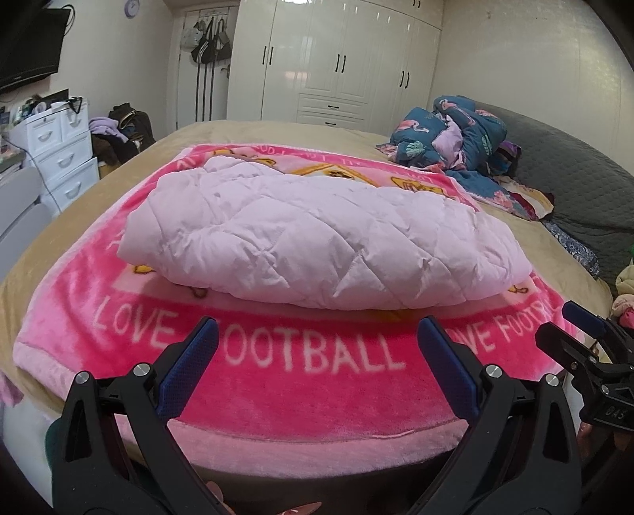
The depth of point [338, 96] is 2375 mm.
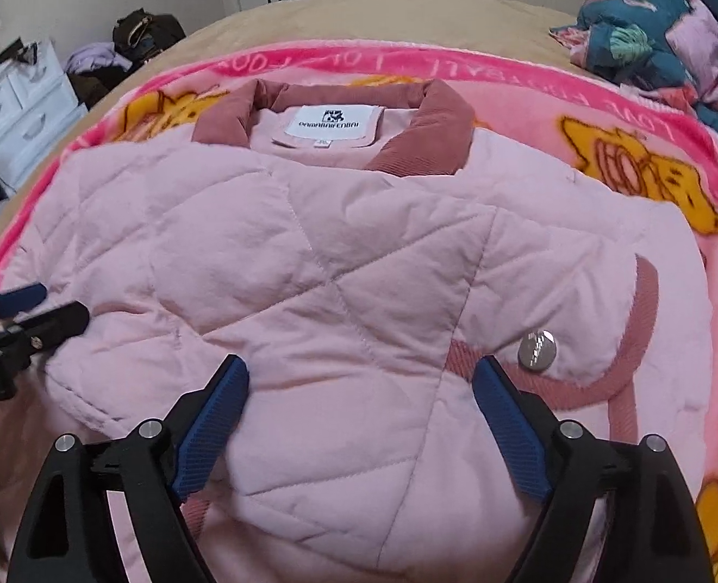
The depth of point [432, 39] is 488 mm.
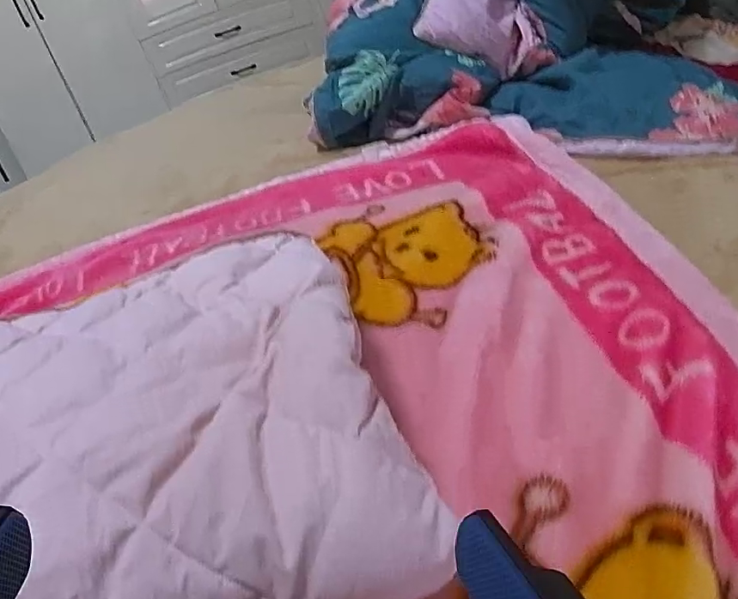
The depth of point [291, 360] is 249 mm.
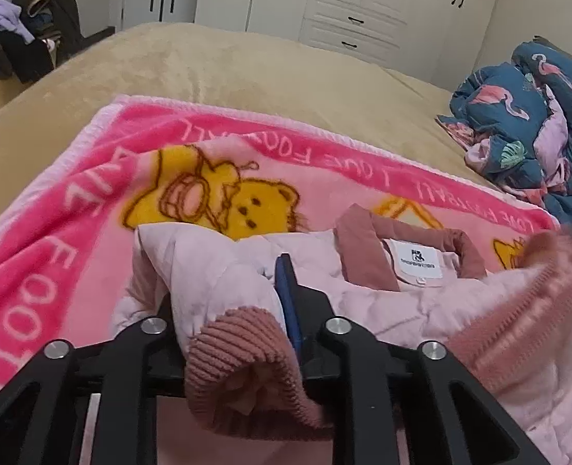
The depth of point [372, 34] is 2063 mm.
